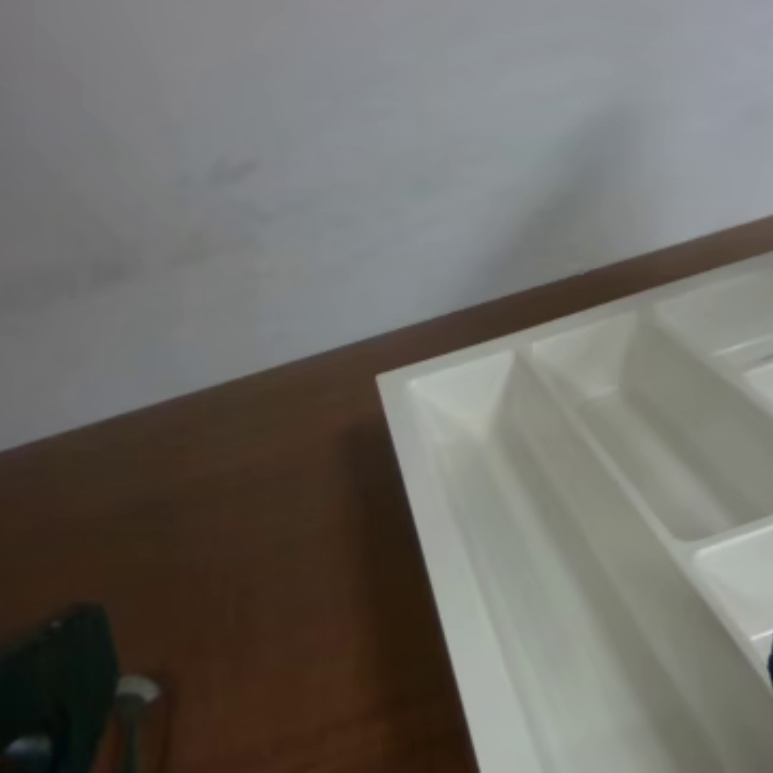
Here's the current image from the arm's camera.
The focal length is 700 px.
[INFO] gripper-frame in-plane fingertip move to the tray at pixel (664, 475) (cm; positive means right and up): 11.6, -13.5
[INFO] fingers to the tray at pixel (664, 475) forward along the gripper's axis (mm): 246
